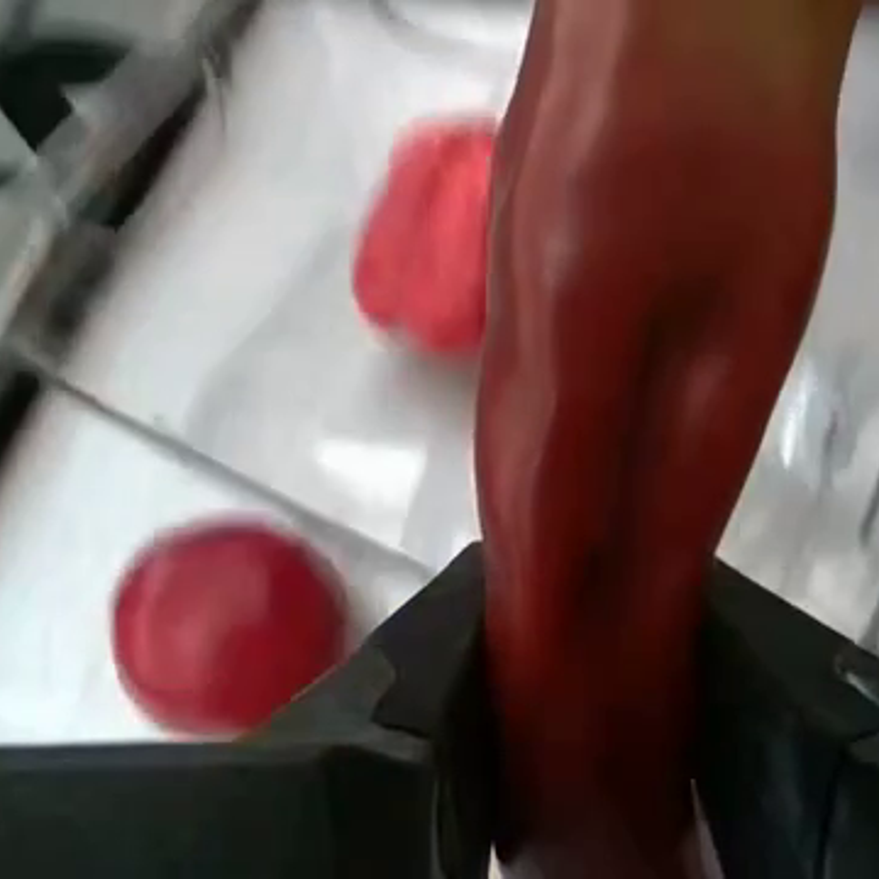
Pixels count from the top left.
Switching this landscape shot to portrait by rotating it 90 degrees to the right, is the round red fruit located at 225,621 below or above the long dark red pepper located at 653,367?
Above
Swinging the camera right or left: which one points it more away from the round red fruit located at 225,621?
Right
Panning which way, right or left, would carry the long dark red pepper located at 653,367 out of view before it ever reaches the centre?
Left
